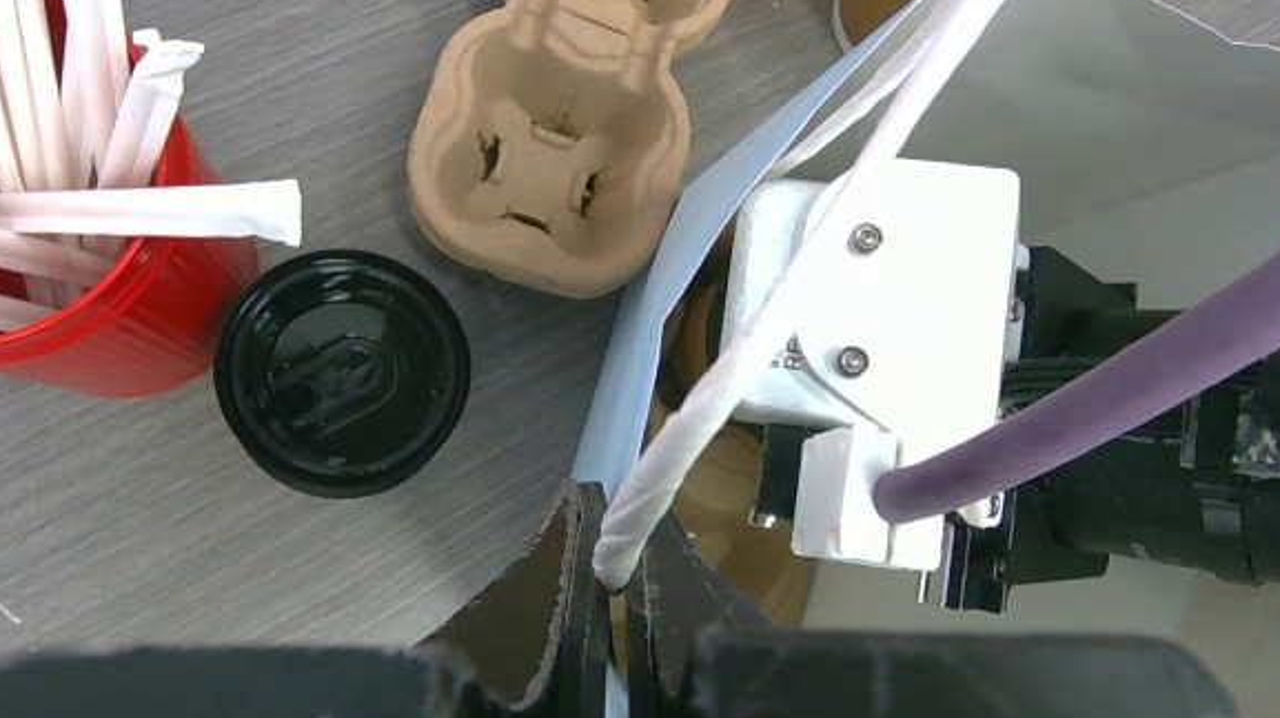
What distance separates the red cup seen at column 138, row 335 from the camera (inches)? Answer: 10.3
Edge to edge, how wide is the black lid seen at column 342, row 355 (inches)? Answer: 3.4
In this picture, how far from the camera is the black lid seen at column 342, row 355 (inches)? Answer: 12.8
